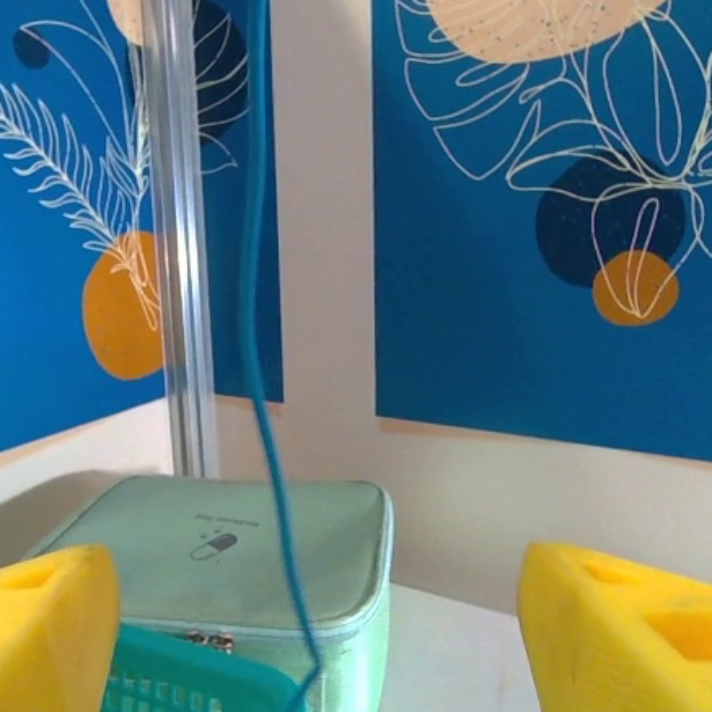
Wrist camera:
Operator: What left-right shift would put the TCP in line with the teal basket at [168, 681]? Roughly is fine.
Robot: Left: 3in
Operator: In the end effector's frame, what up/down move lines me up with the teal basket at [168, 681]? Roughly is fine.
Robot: Down: 9in
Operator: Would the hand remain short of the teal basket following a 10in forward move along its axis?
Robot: No
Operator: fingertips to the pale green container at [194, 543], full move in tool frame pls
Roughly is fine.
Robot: Left: 3in / down: 11in / forward: 12in
